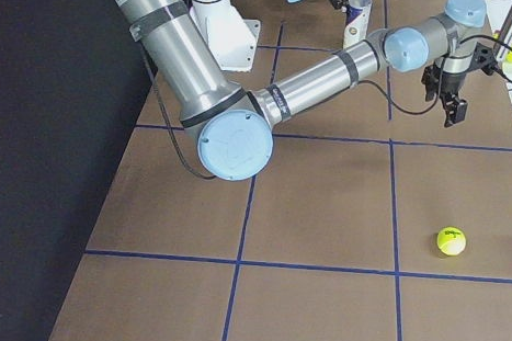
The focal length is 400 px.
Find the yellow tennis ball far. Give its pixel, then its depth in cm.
(451, 240), 99.8 cm
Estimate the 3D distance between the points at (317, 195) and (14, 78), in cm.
74.8
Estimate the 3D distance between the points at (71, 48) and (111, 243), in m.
0.51
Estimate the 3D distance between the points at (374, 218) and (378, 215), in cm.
1.6
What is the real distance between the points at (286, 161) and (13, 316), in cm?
75.3
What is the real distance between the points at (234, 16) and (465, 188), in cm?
92.1
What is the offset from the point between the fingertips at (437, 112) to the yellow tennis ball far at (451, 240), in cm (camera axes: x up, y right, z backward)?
-31.7, 2.8, 1.3
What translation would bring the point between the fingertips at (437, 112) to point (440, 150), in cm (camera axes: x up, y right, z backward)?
-9.6, 7.0, -20.8
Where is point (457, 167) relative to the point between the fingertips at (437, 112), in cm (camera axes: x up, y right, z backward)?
-14.5, 11.1, -17.5
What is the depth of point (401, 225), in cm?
107.9
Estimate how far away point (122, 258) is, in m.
1.03
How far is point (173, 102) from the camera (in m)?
1.32
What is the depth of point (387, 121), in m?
1.28
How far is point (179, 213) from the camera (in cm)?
110.3
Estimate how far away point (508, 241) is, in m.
1.05
